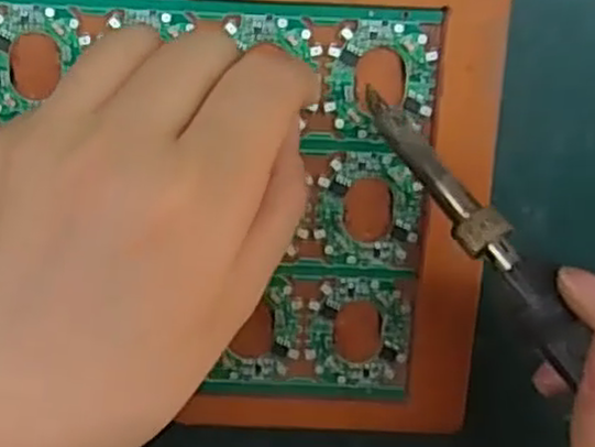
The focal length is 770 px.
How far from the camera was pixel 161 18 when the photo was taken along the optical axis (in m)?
0.221

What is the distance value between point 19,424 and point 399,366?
128 millimetres

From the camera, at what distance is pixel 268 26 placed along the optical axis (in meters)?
0.227

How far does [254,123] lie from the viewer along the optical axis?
0.168 m

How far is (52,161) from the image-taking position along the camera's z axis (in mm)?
159

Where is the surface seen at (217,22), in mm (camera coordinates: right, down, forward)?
(-24, -59, 225)

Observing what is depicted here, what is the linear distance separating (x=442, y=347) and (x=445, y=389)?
0.044 ft

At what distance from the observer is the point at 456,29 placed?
0.233 metres

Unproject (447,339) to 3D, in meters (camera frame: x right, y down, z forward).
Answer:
(0.045, 0.036, 0.256)

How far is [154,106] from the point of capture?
0.545 feet

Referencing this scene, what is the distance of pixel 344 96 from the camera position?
0.771 ft

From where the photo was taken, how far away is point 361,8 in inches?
9.00

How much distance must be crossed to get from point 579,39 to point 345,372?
0.127m

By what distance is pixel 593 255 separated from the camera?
270 millimetres

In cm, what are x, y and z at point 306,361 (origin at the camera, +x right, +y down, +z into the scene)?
(0.1, 4.3, 25.3)
